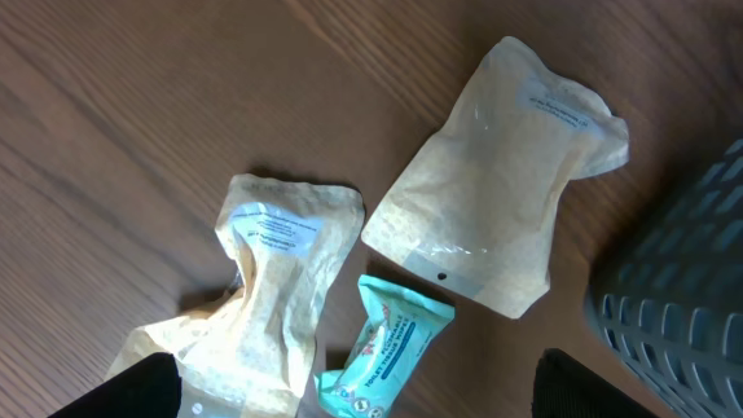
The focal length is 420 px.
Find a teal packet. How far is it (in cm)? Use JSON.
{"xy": [359, 390], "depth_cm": 32.4}
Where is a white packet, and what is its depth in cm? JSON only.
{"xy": [531, 136], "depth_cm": 32.6}
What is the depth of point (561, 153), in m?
0.32
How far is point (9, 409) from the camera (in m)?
0.36
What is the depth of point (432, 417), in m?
0.37
